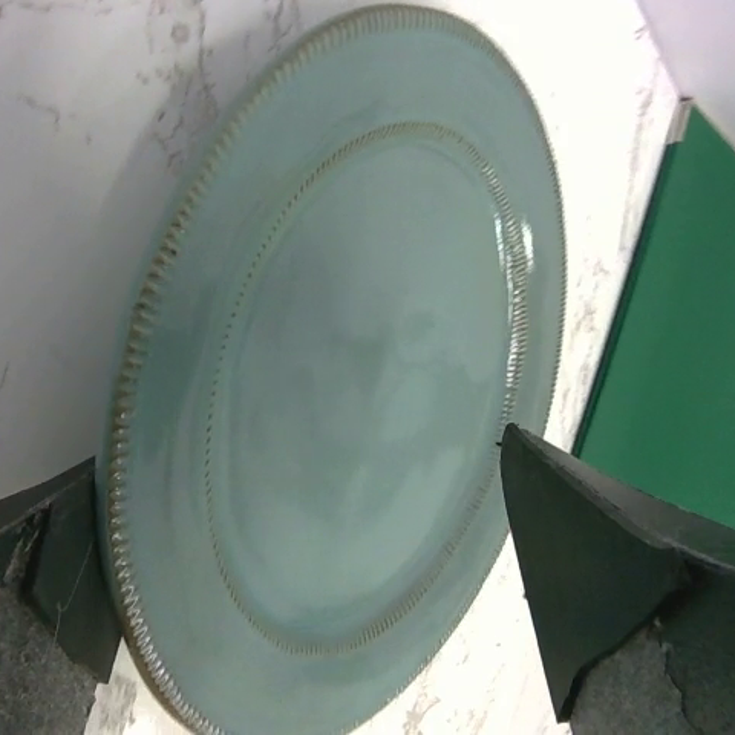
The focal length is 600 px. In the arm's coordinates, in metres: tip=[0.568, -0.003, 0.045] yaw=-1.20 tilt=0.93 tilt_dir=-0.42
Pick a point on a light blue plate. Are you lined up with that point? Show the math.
Light blue plate: at (345, 320)
Going straight down, the gripper lands at: (268, 421)
Error right in the image ≈ 0.031 m
Error up in the image ≈ 0.024 m
Image right, in the arm's axes = (cos(yaw), sin(yaw)) = (cos(-1.20), sin(-1.20)) = (0.362, -0.932)
Image up, in the arm's axes = (-sin(yaw), cos(yaw)) = (0.932, 0.362)
Move = error right × image right + error up × image up = 0.031 × (0.362, -0.932) + 0.024 × (0.932, 0.362) = (0.034, -0.020) m
New position = tip + move = (0.568, -0.003) + (0.034, -0.020) = (0.602, -0.023) m
Length of the move = √(0.034² + (-0.020)²) = 0.039 m
Lined up (within 0.02 m)? 0.039 ≥ 0.02, so no
